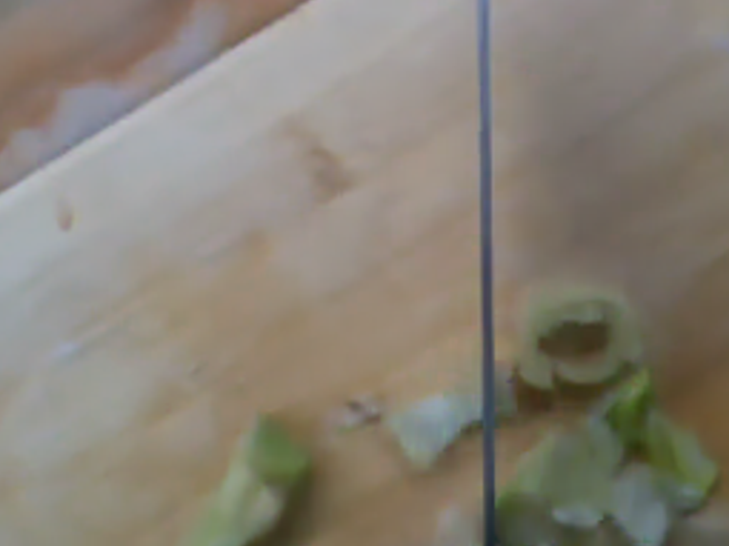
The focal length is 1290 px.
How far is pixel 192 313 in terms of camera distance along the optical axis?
0.935 ft

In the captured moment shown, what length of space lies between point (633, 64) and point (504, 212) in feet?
0.143

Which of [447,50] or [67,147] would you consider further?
[67,147]

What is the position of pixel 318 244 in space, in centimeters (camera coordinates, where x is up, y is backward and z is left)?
(0.6, -28.3, 1.0)

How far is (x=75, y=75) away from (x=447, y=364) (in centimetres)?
10.5

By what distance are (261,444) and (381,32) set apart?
9.1 cm

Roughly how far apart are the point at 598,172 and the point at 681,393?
53mm

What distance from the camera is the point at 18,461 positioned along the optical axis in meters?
0.288

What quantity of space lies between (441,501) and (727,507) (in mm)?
65

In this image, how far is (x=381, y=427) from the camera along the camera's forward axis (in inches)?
11.32

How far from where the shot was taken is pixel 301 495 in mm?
289

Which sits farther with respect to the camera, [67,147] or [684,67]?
[67,147]

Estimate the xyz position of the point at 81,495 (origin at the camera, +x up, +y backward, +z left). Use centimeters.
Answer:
(-4.8, -28.9, 6.0)

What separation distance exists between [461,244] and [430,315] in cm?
1.7

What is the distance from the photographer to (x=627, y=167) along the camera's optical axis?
0.281 metres

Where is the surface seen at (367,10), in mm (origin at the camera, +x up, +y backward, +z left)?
(57, -278, -1)

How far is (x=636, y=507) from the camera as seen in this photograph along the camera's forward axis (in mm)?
289

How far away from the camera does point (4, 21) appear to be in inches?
11.68

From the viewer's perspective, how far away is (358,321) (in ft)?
0.935

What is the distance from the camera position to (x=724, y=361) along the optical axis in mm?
286
